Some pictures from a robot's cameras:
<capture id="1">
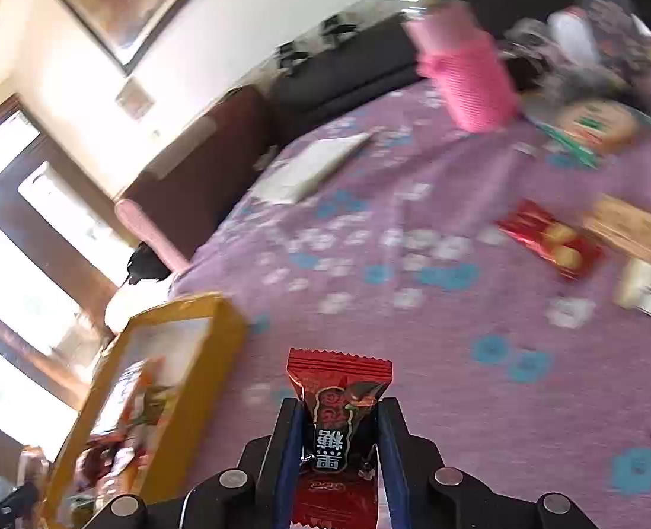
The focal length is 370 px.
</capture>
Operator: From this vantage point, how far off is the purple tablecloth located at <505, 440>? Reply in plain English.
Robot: The camera is separated from the purple tablecloth located at <505, 440> by 144 mm.
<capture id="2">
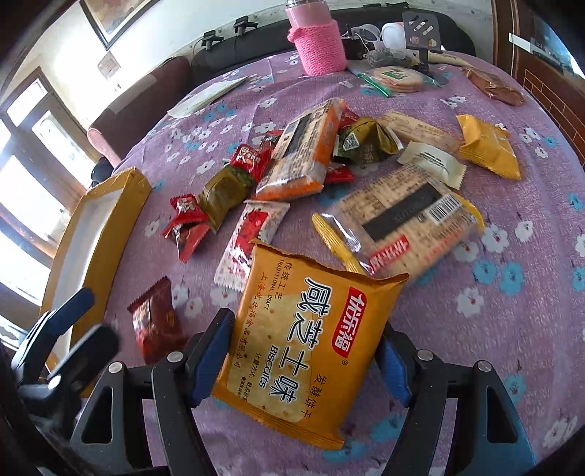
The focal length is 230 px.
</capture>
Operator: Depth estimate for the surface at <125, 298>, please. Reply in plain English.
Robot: The surface at <125, 298> has a depth from the camera of 181 mm.
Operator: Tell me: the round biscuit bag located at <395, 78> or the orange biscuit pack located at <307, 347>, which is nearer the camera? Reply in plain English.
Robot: Comparing how far the round biscuit bag located at <395, 78> and the orange biscuit pack located at <307, 347> are from the camera, the nearer is the orange biscuit pack.
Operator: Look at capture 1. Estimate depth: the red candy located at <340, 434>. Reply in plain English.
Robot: Judging by eye, the red candy located at <340, 434> is 105 mm from the camera.
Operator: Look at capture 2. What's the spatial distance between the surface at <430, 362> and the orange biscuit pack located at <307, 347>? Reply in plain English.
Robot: The direct distance between the surface at <430, 362> and the orange biscuit pack located at <307, 347> works out to 51 mm.
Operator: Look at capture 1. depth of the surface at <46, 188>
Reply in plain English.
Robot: Along the camera's viewing axis, the surface at <46, 188> is 2544 mm out.
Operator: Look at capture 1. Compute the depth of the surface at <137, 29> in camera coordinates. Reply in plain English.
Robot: The surface at <137, 29> sits 1685 mm from the camera.
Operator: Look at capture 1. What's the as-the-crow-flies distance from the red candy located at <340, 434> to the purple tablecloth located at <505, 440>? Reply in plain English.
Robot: From the red candy located at <340, 434> to the purple tablecloth located at <505, 440> it is 96 mm.
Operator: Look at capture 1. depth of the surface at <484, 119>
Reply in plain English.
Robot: Judging by eye, the surface at <484, 119> is 341 mm from the camera.
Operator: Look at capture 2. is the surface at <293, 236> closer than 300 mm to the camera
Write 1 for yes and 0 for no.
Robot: 1
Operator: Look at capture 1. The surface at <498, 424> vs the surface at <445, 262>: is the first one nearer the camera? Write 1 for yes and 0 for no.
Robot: 1
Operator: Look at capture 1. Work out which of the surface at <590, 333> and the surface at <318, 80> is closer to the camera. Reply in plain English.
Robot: Of the surface at <590, 333> and the surface at <318, 80>, the one in front from the camera's view is the surface at <590, 333>.
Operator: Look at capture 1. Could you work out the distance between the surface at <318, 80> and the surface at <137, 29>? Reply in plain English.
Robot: The segment joining the surface at <318, 80> and the surface at <137, 29> has a length of 1325 mm.
